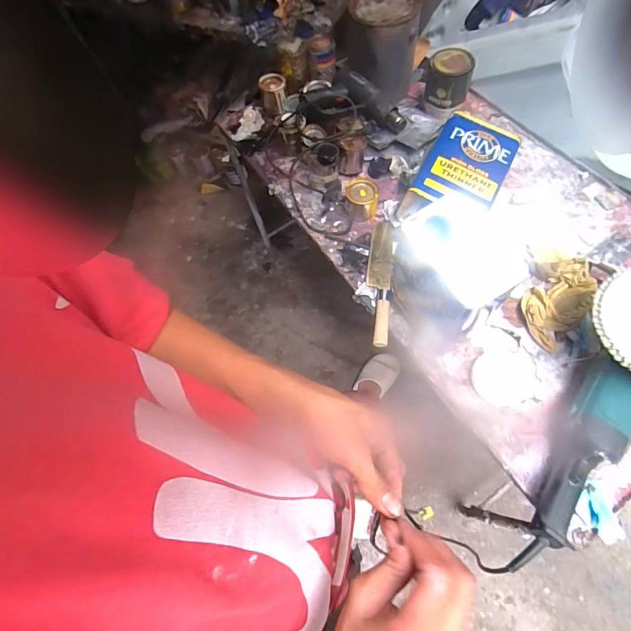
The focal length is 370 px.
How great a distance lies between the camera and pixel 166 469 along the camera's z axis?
9.40 inches

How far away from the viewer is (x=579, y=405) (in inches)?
22.93

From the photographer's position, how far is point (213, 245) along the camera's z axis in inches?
69.97

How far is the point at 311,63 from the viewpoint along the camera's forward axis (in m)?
0.966

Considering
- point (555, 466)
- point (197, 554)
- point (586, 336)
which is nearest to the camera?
point (197, 554)

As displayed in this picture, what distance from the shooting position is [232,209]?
185.4 cm

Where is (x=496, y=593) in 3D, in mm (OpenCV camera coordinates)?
(521, 796, 1070)

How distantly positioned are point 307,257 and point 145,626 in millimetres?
1477

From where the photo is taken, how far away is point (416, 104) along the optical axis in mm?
962

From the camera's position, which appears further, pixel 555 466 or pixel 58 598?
pixel 555 466

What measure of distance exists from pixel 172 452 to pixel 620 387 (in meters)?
0.653

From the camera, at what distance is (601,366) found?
0.597 metres

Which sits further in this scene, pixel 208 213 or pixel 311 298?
pixel 208 213

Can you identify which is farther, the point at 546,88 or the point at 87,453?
the point at 546,88

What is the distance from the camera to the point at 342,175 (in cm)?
90.9

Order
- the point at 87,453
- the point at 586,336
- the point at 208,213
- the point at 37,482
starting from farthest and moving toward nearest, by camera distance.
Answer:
the point at 208,213 > the point at 586,336 > the point at 87,453 > the point at 37,482

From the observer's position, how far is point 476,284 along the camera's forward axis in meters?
0.795

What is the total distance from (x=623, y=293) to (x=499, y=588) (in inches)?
38.16

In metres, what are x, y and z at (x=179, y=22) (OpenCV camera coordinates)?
(-0.501, -1.080, 1.336)

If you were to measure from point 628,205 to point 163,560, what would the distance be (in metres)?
1.012

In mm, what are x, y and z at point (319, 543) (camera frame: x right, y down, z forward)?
(4, 222, 366)

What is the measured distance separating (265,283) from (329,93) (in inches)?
35.98

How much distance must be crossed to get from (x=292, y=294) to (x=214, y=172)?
2.806 ft
